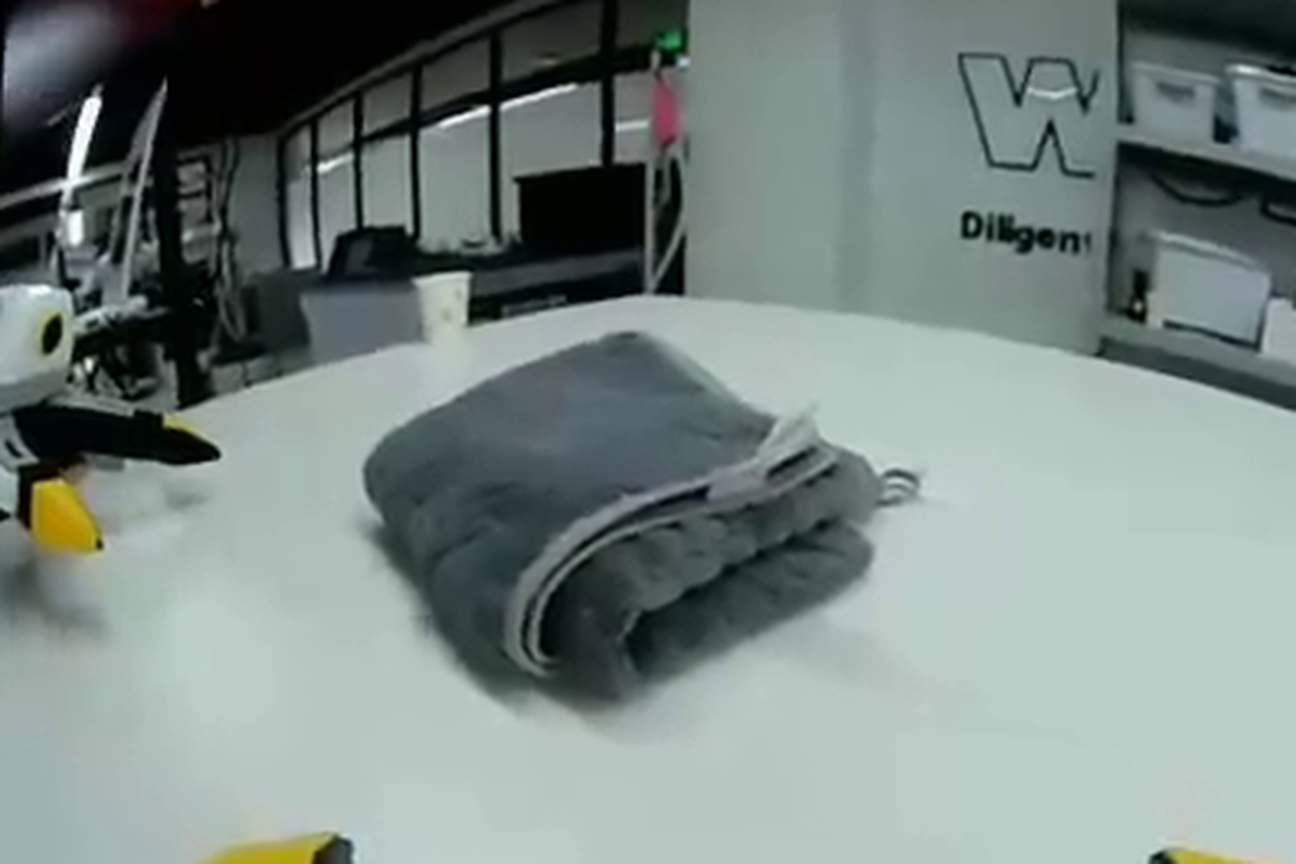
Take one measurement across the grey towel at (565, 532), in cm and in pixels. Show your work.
True size ~ 15.5 cm
Edges: (428, 597), (804, 420)
Size in the image = sqrt((804 - 428)**2 + (597 - 420)**2) = 416 px
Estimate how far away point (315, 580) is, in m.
0.28
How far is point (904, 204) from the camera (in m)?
2.35
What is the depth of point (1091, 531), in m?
0.34
